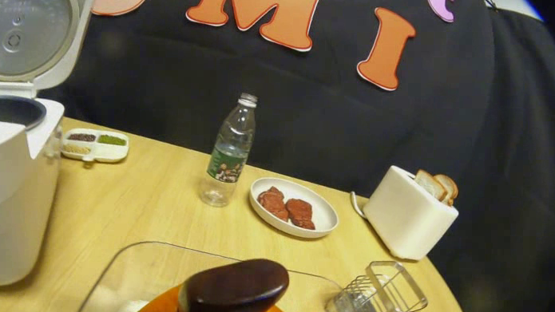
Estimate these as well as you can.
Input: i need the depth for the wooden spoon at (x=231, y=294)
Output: 6.6 cm
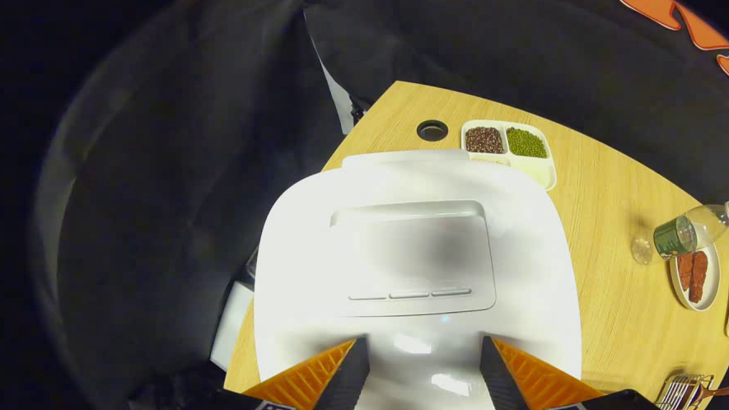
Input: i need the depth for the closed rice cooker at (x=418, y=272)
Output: 15.3 cm
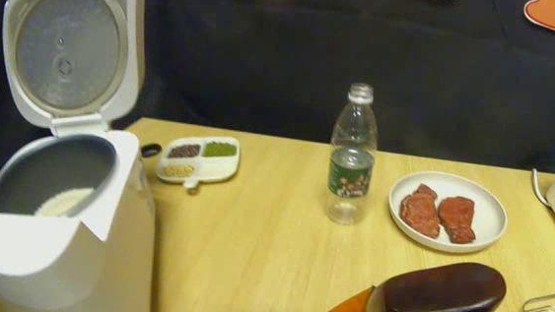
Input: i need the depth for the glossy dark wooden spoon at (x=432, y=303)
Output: 6.0 cm
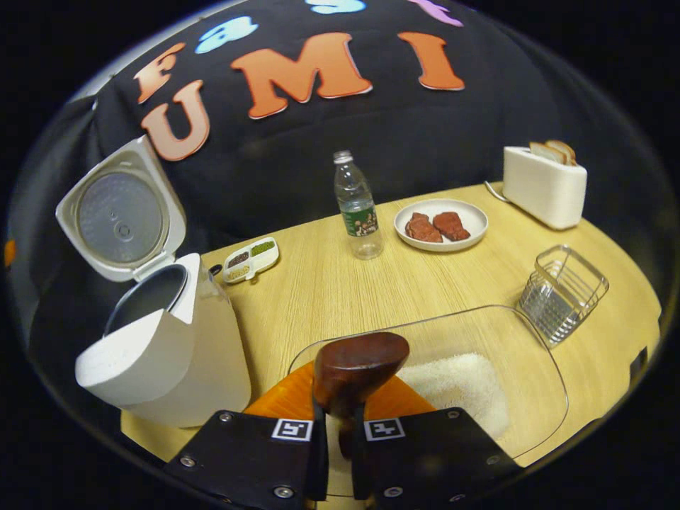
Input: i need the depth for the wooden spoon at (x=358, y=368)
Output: 6.7 cm
